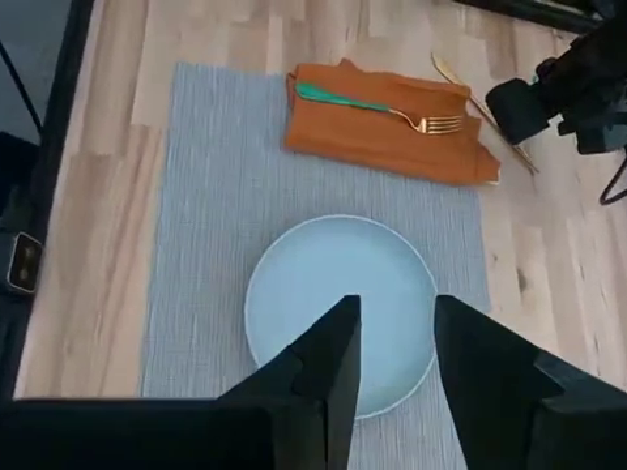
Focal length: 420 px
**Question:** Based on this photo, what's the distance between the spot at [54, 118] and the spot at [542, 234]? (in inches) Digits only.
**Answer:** 22.1

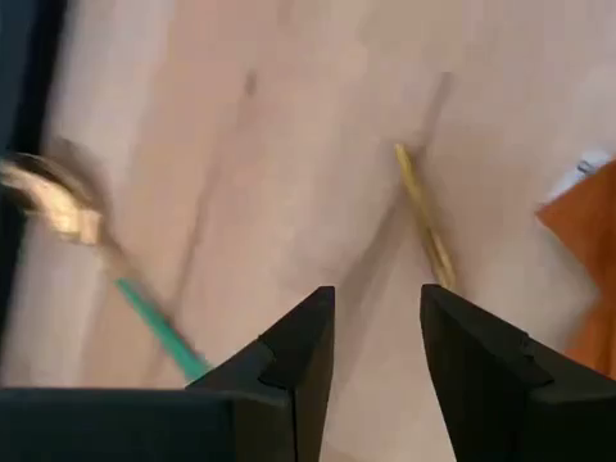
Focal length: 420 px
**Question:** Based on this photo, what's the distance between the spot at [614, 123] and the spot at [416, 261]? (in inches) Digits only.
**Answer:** 3.4

